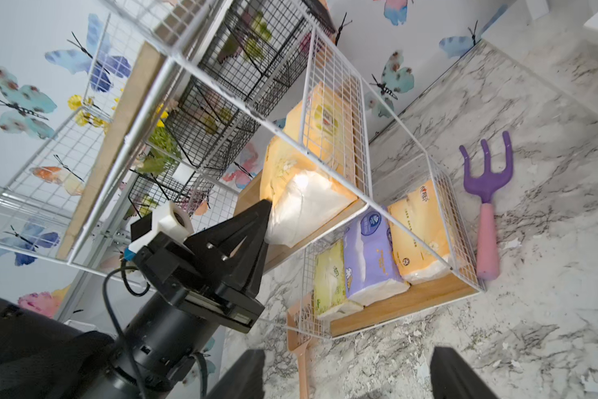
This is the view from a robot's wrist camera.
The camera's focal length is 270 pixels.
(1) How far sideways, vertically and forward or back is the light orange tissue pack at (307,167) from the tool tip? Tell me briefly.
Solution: You'd move 1.1 in left, 0.9 in up and 5.5 in forward.
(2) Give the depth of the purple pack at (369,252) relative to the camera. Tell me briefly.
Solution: Its depth is about 17.5 in.
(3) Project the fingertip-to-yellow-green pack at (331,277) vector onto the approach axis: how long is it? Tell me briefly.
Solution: 13.4 in ahead.
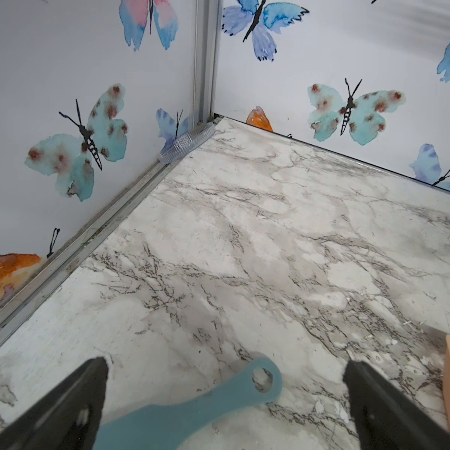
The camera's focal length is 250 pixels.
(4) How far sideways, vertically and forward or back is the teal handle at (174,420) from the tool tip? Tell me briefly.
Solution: You'd move 1.5 in left, 4.3 in down and 1.7 in forward.
